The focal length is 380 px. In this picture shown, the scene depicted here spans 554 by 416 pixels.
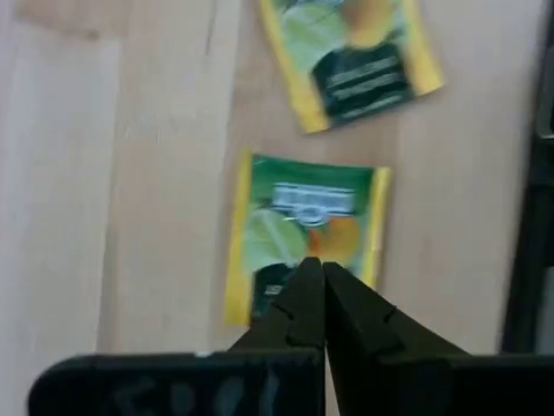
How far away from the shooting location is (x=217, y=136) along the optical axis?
16.1cm

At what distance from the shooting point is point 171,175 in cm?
16.0

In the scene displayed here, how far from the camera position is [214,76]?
15.9 cm

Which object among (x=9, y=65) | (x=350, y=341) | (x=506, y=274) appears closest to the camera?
(x=350, y=341)

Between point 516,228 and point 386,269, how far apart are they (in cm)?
6.7

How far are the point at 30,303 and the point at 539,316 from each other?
23.3 centimetres

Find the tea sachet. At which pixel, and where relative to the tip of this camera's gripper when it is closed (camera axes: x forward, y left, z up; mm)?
(306, 236), offset (55, 1, 8)

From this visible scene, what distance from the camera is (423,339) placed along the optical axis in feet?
0.20

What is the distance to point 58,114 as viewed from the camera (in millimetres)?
156

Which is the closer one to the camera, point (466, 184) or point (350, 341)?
point (350, 341)

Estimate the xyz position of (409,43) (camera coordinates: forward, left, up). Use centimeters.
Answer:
(16.1, -5.8, 7.2)

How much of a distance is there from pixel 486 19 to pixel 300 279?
157 mm

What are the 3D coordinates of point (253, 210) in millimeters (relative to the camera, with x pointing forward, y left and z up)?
(162, 10, -1)

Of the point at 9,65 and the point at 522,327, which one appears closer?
the point at 9,65

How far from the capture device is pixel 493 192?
17.2cm

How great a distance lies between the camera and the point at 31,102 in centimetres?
15.5

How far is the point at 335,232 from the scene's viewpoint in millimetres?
164

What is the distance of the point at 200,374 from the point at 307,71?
0.15m
